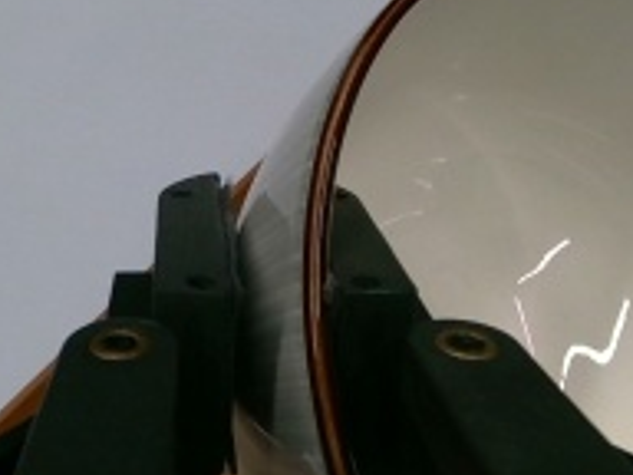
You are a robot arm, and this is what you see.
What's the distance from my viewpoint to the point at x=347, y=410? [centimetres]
8.0 cm

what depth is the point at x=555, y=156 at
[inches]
6.1 in

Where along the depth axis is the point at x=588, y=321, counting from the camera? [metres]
0.168 m

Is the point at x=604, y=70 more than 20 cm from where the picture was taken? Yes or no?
No

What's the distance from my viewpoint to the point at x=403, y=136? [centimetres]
14.4 cm

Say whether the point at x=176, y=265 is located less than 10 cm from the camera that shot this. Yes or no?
Yes

